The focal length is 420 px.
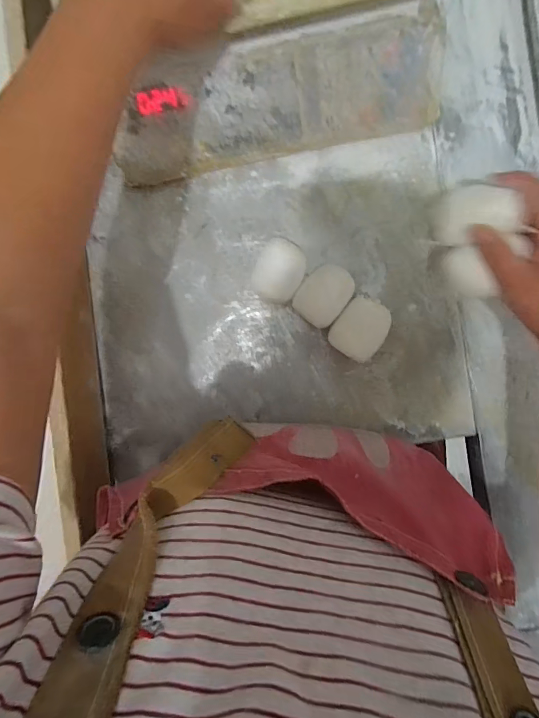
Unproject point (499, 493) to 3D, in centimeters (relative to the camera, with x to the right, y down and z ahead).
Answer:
(25.7, 15.0, 46.6)

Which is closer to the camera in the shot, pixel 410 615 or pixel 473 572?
pixel 410 615

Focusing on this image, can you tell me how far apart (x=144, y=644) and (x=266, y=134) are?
43.3 centimetres

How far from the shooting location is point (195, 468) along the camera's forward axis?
28.5cm

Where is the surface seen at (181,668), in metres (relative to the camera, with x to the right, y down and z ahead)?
(-0.042, 0.148, 0.200)

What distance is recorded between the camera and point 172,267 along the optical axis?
18.52 inches

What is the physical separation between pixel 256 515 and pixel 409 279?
303 millimetres

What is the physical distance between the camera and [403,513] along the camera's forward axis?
310mm

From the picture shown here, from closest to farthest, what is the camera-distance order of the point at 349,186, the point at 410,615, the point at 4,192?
the point at 4,192 → the point at 410,615 → the point at 349,186

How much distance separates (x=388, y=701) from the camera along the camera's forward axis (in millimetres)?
206

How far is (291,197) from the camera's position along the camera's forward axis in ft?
1.494

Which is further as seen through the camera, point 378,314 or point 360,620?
point 378,314

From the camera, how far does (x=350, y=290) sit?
0.429 meters

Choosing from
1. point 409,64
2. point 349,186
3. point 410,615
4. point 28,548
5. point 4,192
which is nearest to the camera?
point 28,548

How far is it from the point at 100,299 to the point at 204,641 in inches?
14.64

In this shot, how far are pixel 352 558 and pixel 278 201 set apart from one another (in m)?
0.357

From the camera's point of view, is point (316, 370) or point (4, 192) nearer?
point (4, 192)

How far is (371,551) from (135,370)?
1.069 ft

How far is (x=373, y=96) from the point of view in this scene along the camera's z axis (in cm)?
40.6

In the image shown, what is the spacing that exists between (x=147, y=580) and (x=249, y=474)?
0.100 metres

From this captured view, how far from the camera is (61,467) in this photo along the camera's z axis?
41.4 cm

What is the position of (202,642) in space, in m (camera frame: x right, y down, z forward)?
(-0.034, 0.144, 0.212)

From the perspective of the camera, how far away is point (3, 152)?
0.221 meters
